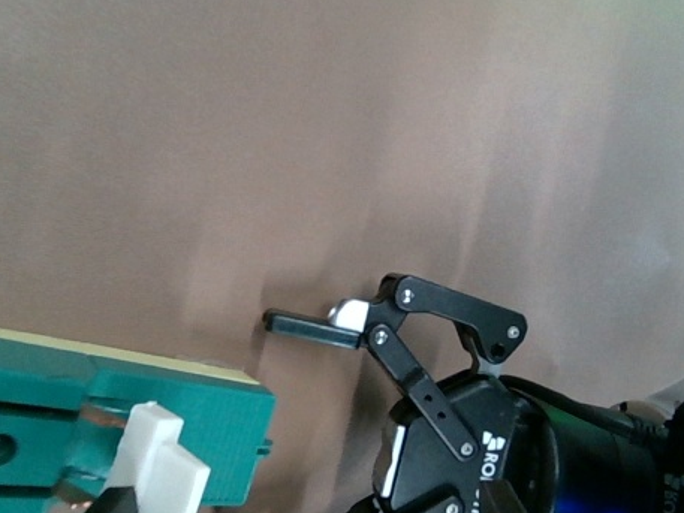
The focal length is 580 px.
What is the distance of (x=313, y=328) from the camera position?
0.224m

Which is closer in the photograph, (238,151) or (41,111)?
(41,111)

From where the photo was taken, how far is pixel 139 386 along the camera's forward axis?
0.178 m

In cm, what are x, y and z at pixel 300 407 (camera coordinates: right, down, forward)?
(-1.9, 6.7, 25.5)

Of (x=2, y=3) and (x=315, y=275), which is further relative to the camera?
(x=315, y=275)

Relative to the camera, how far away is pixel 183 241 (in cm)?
21.6

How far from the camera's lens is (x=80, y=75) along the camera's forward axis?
0.621 feet

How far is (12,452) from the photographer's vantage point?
0.476ft

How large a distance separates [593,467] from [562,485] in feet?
0.047

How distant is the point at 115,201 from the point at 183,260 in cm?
3.2

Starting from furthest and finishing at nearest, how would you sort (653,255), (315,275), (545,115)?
(653,255) → (545,115) → (315,275)

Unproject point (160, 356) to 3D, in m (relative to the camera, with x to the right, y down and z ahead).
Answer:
(-0.068, 0.038, 0.215)

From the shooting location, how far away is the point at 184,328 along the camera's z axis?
22.0 cm

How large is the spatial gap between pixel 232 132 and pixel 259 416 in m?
0.106

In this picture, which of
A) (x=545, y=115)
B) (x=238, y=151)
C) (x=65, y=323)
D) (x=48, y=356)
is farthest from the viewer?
(x=545, y=115)

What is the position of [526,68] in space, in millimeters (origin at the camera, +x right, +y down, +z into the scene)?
(99, -102, 315)

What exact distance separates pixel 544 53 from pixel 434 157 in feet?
0.326

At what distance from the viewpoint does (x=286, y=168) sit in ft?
0.777

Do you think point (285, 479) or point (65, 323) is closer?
point (65, 323)

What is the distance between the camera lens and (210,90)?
0.215 m

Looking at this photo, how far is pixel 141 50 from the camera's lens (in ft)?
0.654

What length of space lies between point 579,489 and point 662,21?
0.329 m

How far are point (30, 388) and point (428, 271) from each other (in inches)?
7.53
